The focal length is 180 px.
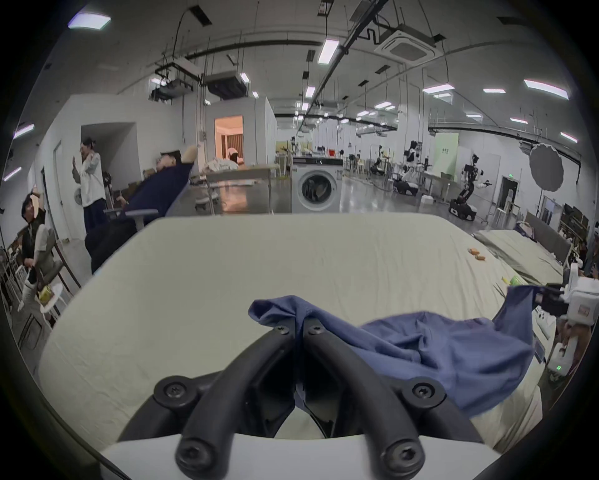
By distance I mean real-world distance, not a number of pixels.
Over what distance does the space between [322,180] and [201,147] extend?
5.736 metres

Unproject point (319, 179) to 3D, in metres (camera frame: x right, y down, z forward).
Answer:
(0.237, -0.719, 2.023)

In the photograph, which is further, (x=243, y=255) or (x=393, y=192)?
(x=393, y=192)

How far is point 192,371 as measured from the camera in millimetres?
238

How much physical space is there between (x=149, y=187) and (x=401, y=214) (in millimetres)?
1851

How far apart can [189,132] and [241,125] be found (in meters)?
1.964

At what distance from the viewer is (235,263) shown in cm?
55.7

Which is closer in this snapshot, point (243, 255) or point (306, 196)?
point (243, 255)

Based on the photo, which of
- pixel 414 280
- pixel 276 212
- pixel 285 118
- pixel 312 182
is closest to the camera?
pixel 414 280

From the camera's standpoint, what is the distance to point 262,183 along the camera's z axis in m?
5.186

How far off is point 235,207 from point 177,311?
109.27 inches

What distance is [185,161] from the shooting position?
118.6 centimetres

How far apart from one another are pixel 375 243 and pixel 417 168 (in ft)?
16.173

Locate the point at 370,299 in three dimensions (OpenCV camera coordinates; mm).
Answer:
(185, 156, 427)

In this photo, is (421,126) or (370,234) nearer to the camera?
(370,234)

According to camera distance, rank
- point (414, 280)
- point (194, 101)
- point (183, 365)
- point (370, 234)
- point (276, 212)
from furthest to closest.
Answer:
1. point (194, 101)
2. point (276, 212)
3. point (370, 234)
4. point (414, 280)
5. point (183, 365)

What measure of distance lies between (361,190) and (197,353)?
15.765 feet

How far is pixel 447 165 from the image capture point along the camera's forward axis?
3.638m

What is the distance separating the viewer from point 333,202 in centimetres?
209.3

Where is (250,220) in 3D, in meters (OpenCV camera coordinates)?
(-0.251, -0.099, 0.879)

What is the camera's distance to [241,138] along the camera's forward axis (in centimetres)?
583.7

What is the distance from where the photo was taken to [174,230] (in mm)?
765

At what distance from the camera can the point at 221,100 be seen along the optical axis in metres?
4.843
